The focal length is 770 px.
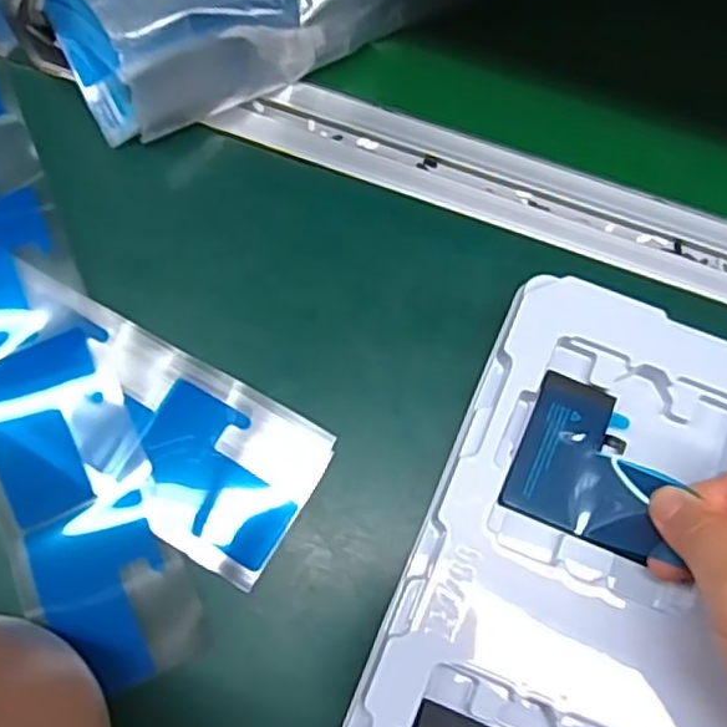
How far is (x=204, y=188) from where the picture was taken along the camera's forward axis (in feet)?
1.228

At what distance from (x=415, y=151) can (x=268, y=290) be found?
10.2cm

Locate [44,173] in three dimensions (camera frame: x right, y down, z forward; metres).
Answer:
(-0.149, -0.088, 0.368)

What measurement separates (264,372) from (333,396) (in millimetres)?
32

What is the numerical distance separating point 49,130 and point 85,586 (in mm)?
215

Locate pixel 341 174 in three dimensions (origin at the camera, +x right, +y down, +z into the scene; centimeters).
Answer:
(-1.0, -9.0, 37.8)

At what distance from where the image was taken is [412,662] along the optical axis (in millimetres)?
280

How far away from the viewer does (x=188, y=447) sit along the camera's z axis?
0.328m

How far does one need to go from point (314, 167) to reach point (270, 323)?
0.084 metres

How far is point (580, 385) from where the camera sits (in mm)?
319

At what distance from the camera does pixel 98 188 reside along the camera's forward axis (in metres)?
0.369

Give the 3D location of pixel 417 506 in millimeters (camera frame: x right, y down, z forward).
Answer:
(23, 61, 319)

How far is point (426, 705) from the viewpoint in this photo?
0.282m

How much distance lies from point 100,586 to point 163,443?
0.208 feet

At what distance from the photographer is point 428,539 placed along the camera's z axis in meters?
0.305

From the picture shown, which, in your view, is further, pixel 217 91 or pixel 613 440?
pixel 217 91

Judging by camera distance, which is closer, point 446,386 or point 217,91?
point 446,386

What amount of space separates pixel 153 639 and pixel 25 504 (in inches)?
3.11

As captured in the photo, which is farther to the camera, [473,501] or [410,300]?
[410,300]

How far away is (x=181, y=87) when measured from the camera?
0.359 metres

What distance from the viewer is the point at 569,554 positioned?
299 mm
